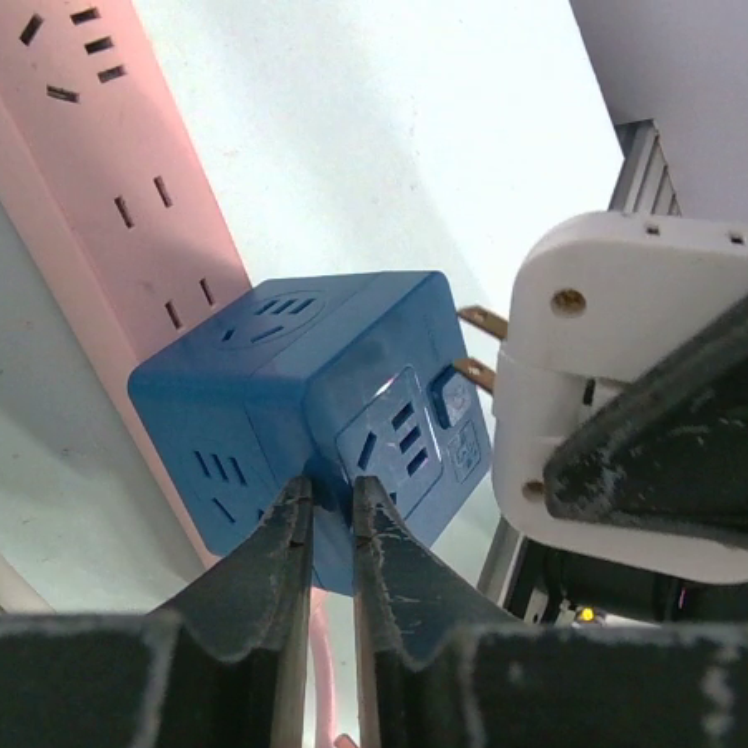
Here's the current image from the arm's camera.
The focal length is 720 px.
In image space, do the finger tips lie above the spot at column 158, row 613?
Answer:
yep
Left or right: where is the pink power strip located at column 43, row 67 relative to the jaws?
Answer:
left
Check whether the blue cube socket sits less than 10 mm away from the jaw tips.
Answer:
nope
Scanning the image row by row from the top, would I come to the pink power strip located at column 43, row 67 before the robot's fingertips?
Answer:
yep
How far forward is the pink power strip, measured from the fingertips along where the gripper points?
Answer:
74 mm
